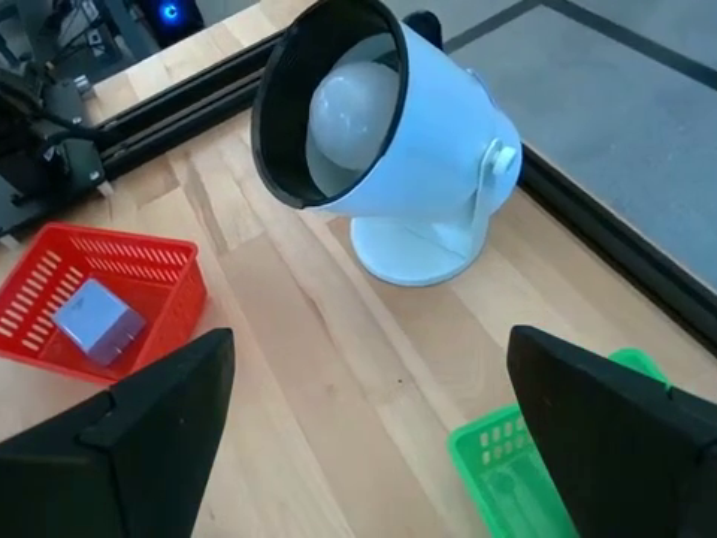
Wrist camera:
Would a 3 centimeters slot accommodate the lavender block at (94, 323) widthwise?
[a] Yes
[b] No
b

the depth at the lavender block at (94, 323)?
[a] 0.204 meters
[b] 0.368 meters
b

